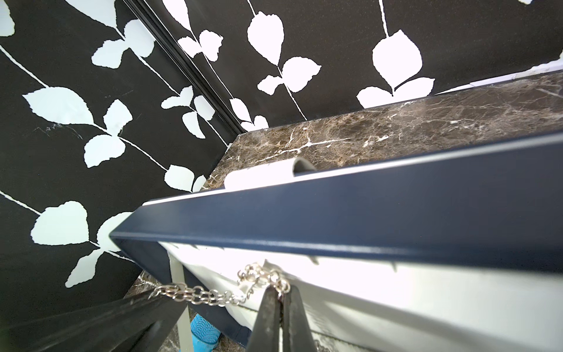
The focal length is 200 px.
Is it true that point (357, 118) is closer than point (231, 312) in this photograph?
No

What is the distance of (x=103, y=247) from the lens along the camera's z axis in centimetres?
50.3

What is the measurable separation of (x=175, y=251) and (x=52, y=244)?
527 millimetres

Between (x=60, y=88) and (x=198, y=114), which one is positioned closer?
(x=60, y=88)

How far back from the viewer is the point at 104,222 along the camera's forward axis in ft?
1.646

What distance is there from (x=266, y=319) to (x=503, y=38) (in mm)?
456

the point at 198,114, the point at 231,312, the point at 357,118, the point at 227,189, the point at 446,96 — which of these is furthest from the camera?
the point at 198,114

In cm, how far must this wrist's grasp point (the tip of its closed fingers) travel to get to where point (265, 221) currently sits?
5.5

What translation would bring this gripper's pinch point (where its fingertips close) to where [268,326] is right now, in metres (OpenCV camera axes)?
(-0.004, -0.005, -0.028)

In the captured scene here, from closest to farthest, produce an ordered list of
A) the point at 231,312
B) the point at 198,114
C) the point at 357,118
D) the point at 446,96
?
1. the point at 231,312
2. the point at 446,96
3. the point at 357,118
4. the point at 198,114

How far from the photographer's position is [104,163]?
496 millimetres

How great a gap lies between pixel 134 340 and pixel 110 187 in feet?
1.745

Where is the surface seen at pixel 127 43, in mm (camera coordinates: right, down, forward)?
(-395, -336, 515)

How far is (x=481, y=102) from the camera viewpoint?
0.290 meters

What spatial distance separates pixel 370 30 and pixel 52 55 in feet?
2.151

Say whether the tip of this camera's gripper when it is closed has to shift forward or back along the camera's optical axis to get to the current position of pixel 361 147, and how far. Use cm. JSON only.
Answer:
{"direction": "forward", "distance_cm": 27.0}

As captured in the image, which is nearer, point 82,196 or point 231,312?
point 231,312

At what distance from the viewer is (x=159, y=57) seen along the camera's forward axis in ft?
1.864

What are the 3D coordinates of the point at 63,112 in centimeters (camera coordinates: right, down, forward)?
(-48.4, -14.4, 44.2)

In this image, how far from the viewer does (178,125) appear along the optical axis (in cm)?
61.5

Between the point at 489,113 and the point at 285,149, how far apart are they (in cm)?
36.1

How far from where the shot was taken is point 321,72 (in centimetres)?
44.3

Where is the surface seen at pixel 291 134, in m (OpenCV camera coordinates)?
(0.033, -0.116, 0.530)

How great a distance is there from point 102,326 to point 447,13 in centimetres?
48.7

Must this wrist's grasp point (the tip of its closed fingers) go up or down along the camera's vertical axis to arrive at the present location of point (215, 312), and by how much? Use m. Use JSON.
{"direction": "down", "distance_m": 0.066}

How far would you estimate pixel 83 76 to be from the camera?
0.461 metres

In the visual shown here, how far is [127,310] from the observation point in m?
0.108
